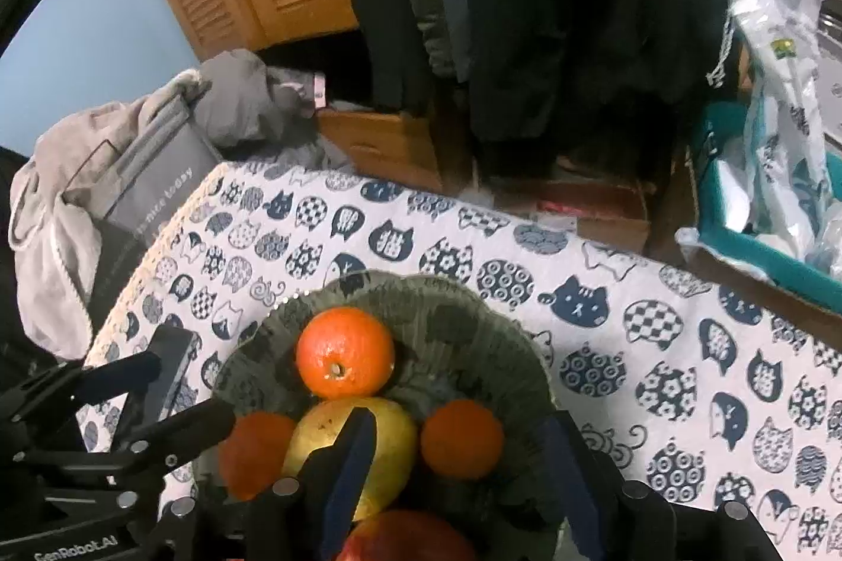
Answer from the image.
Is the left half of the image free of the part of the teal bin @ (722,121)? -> yes
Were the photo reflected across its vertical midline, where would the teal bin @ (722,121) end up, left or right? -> left
